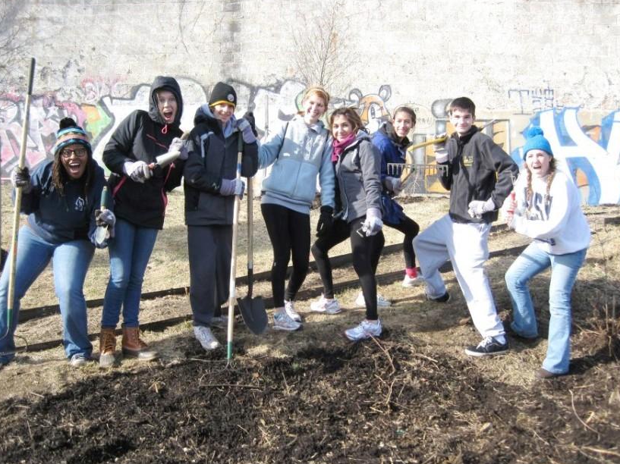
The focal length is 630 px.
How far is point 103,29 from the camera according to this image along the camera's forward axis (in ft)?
48.8

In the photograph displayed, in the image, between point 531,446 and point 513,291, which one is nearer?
point 531,446

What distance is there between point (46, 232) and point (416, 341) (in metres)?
3.06

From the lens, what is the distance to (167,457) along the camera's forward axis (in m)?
3.78

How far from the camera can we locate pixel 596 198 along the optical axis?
15.1m

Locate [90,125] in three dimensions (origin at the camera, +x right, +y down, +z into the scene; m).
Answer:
(-5.23, -2.54, 15.11)

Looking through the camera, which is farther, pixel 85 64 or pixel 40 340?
pixel 85 64

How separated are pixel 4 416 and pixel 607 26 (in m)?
14.9

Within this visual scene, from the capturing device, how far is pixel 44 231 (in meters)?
4.78

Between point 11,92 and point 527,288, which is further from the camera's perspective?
point 11,92

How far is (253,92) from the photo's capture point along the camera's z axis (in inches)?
586

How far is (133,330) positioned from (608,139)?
13210 millimetres

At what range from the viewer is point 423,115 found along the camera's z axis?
14752 mm

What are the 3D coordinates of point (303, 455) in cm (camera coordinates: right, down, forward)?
(-4, 134, 379)

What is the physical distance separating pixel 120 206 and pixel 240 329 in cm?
150

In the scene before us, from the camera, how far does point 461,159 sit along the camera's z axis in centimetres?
515

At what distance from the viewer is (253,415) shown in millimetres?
4225

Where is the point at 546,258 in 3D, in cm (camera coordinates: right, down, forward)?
(182, 21, 486)

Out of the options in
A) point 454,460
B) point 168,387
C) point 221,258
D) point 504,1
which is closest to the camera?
point 454,460

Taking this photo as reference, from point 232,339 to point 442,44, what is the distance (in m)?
11.4

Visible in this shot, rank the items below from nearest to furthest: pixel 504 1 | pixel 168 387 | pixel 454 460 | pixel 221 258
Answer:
1. pixel 454 460
2. pixel 168 387
3. pixel 221 258
4. pixel 504 1

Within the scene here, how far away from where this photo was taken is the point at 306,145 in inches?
210

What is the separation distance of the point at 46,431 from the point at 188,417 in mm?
894
